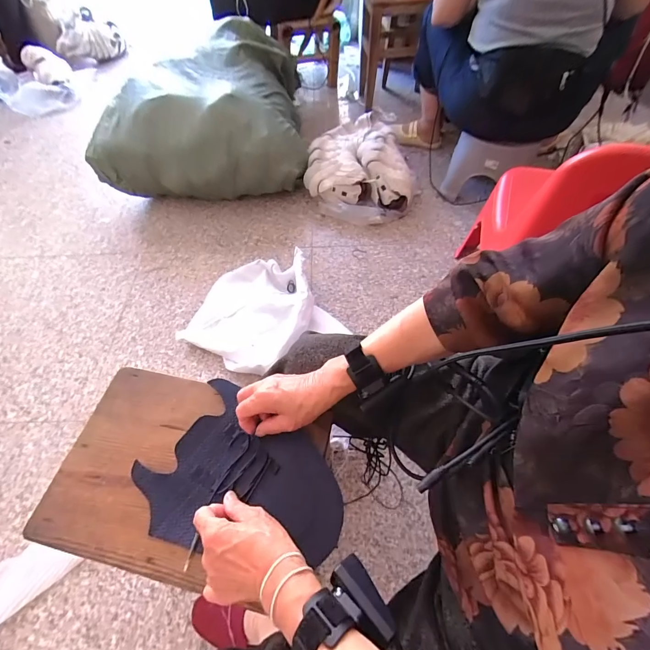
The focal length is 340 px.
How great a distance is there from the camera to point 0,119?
5.441 ft

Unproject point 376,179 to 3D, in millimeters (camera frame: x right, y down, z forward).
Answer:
(180, -514, 1191)

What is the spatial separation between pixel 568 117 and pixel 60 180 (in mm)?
1919

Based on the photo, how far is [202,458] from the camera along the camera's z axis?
427 millimetres

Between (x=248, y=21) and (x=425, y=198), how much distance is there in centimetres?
92.6

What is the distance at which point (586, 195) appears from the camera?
0.566 m

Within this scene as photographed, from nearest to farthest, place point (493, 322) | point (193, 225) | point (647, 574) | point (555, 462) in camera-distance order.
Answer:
point (647, 574), point (555, 462), point (493, 322), point (193, 225)

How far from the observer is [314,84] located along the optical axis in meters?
1.752

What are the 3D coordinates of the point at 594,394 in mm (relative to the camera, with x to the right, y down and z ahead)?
(164, 42, 206)

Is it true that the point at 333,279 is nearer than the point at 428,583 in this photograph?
No

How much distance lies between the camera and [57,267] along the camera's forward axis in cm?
116.1

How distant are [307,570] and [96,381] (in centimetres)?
88.1

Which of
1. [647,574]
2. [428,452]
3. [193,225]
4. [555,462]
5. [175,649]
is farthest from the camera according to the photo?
[193,225]

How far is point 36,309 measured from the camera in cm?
106.7

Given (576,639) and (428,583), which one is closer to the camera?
(576,639)

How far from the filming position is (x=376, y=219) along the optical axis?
3.942 ft

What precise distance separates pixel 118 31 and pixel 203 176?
5.550ft

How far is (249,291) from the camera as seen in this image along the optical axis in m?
1.031

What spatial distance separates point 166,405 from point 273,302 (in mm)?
544

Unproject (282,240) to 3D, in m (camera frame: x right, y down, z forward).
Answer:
(-0.150, -0.297, 1.195)

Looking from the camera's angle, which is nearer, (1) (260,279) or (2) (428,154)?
(1) (260,279)

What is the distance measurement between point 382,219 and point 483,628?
1107 mm

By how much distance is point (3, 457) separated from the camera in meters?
0.832
